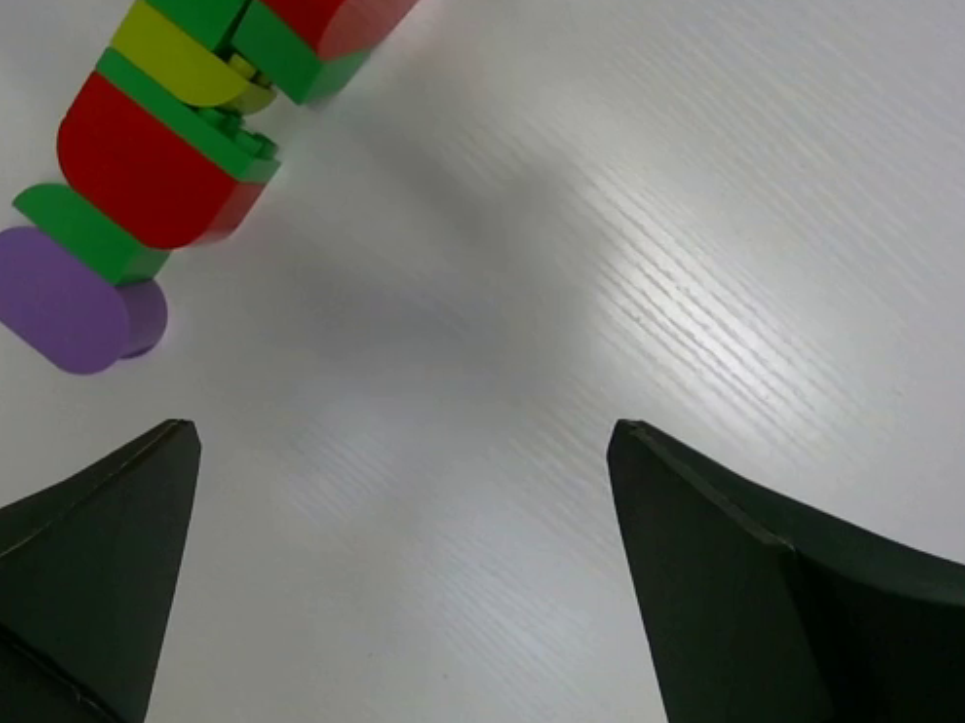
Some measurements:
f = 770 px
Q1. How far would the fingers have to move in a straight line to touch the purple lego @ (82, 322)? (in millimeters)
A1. approx. 172 millimeters

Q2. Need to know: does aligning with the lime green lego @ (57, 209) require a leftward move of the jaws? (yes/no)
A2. yes

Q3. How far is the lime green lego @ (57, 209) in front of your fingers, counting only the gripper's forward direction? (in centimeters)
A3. approx. 12.7 centimeters

